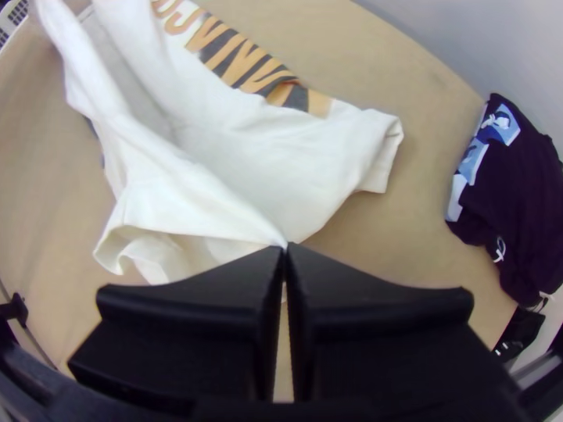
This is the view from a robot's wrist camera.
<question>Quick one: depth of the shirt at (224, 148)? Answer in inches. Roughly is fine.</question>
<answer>Roughly 10 in from the viewpoint.</answer>
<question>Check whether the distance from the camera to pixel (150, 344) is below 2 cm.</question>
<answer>no</answer>
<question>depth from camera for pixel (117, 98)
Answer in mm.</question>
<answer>The camera is 185 mm from pixel (117, 98).</answer>
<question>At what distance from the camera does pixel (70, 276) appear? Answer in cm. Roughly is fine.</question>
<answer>Estimated at 27 cm.</answer>
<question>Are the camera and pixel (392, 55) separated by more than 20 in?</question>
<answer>no</answer>
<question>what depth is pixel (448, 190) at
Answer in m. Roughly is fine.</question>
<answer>Looks like 0.29 m.</answer>
